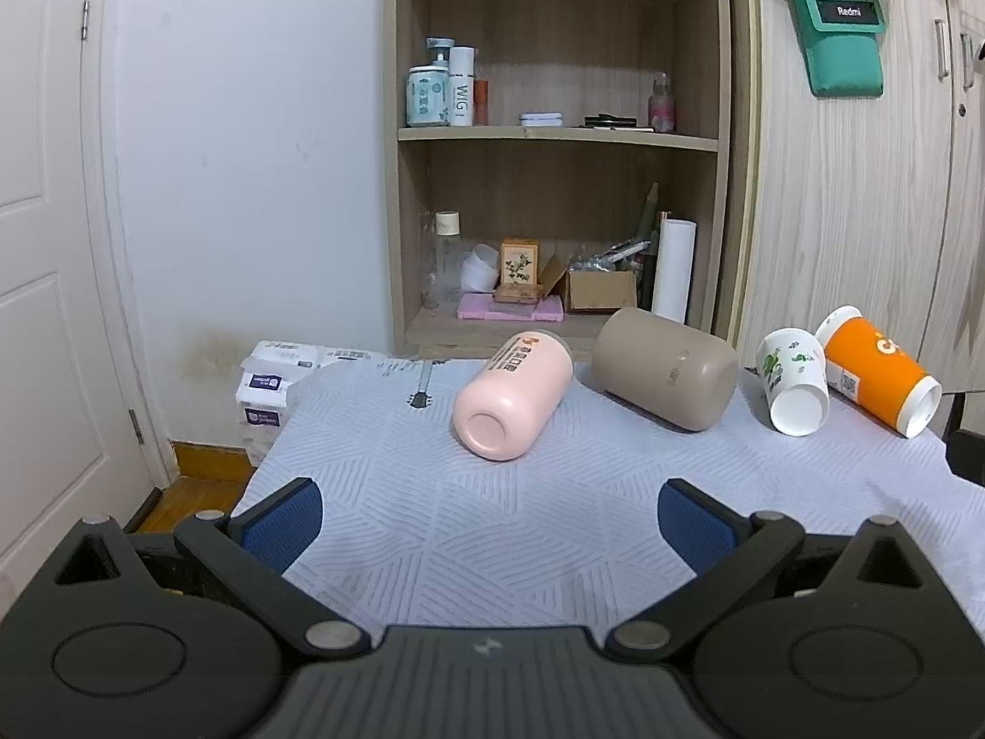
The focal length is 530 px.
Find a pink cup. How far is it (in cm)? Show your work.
Location: (511, 395)
Endpoints: (484, 366), (545, 425)
Apparent size = sqrt((545 - 484)^2 + (425 - 366)^2) = 85 px
Real size: about 5.8 cm
Distance = focal length * real size / apparent size = 530 * 5.8 / 85 = 36.2 cm
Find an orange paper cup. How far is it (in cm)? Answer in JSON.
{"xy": [880, 370], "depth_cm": 38.1}
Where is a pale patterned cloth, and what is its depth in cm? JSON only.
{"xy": [478, 525], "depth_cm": 29.4}
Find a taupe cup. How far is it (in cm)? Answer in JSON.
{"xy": [666, 368], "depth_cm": 37.2}
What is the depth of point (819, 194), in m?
0.600
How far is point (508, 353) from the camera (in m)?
0.382
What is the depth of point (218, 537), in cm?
8.3
